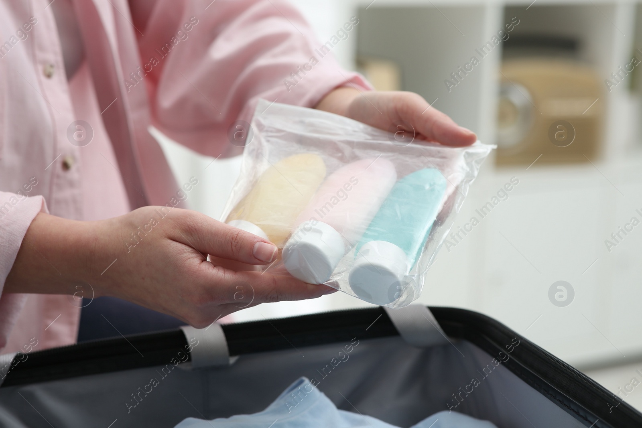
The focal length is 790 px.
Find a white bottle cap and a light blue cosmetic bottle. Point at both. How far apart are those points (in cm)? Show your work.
White bottle cap: pixel (379, 272), depth ≈ 58.9 cm
Light blue cosmetic bottle: pixel (397, 236), depth ≈ 62.4 cm
Difference in the image plane ≈ 3.1 cm
Depth difference = 62.4 - 58.9 = 3.5 cm
Total distance = sqrt(difference in the image plane^2 + depth difference^2) = sqrt(3.1^2 + 3.5^2) = 4.7 cm
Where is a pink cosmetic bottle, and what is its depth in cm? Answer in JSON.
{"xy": [336, 218], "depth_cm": 63.8}
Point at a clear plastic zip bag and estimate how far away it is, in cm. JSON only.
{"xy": [348, 200], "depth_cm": 65.6}
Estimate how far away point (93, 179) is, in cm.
90.3
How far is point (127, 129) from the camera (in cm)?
89.1
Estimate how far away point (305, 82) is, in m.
0.855
